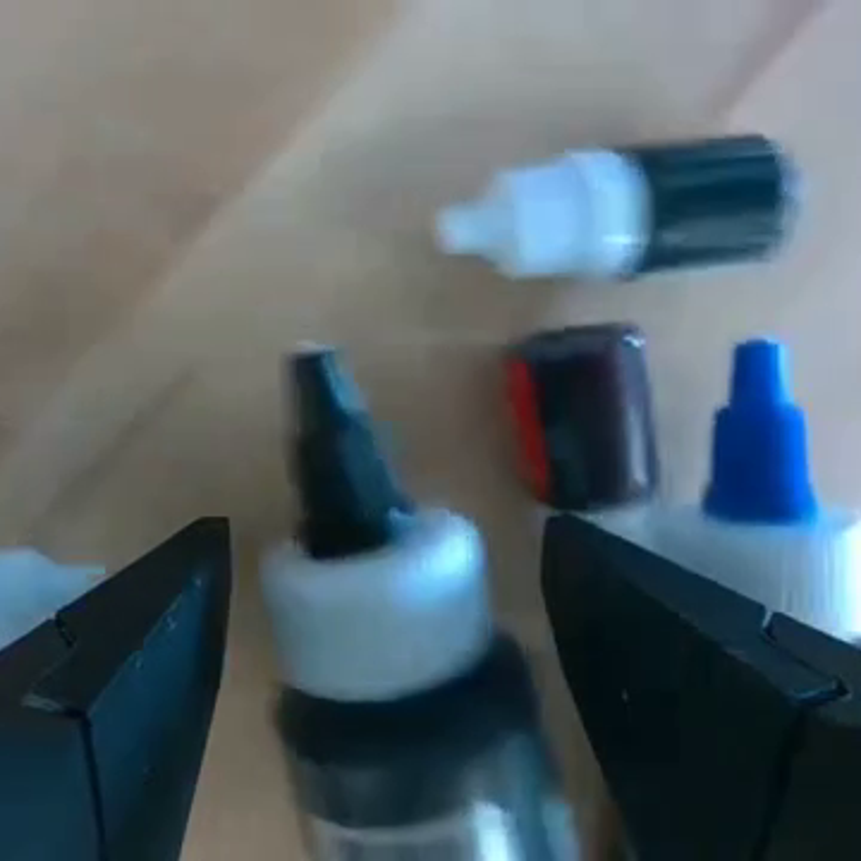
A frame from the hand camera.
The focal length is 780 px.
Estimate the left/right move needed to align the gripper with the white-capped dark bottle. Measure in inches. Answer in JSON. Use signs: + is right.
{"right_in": 1.1}
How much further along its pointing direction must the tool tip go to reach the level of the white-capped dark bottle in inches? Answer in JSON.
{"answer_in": 0.4}
